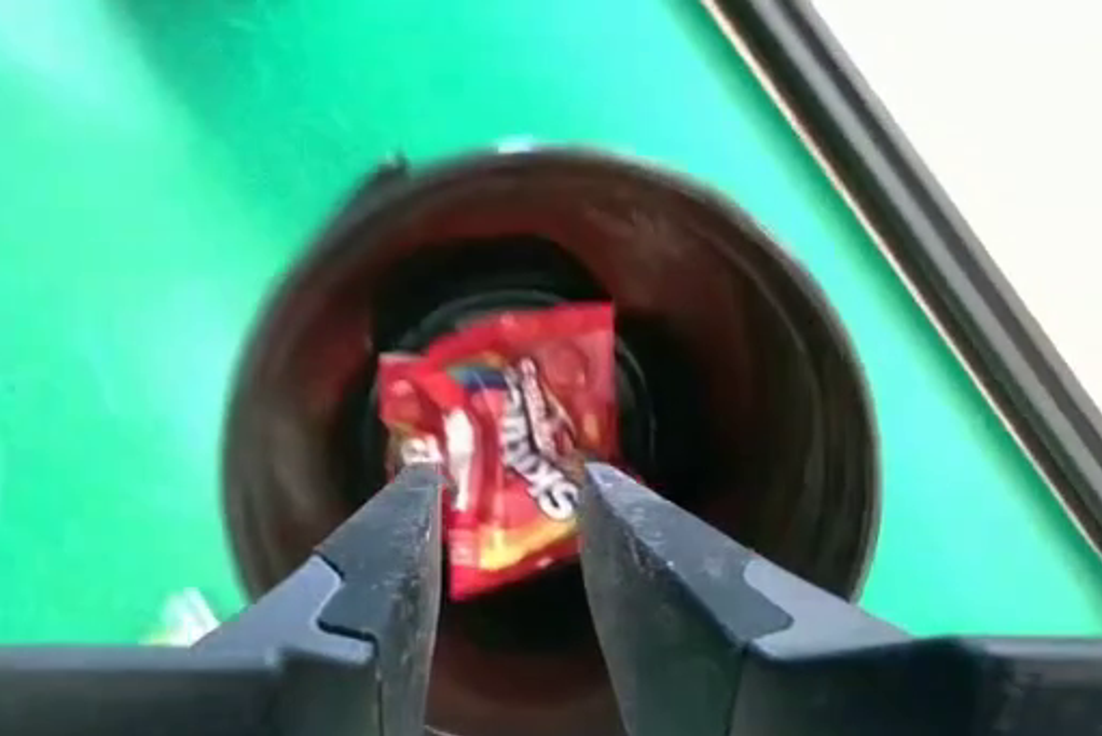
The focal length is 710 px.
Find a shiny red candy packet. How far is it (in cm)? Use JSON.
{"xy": [499, 402], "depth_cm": 23.8}
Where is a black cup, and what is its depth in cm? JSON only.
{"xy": [475, 236], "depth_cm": 20.2}
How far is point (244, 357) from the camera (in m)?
0.156
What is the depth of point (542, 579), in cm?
24.5
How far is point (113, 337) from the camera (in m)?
0.269
